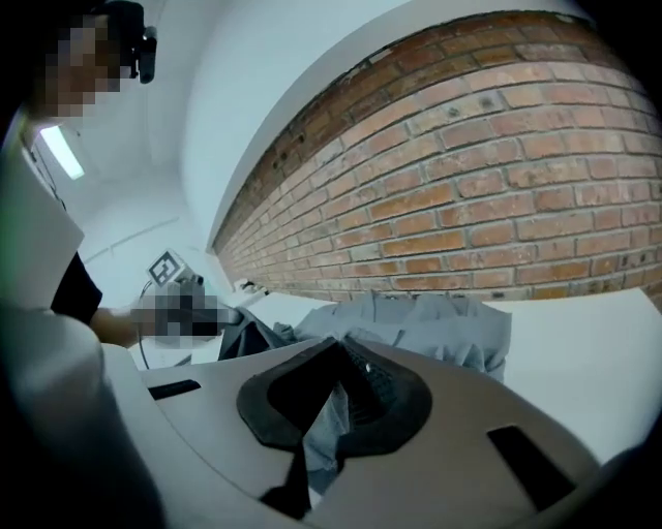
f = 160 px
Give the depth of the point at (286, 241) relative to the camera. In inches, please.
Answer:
30
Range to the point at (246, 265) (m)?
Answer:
1.31
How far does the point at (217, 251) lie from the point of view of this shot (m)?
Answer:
1.99
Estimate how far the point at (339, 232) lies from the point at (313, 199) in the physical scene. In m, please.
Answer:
0.16
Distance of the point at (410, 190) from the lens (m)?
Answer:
0.36
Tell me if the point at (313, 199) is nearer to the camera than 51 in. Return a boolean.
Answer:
True
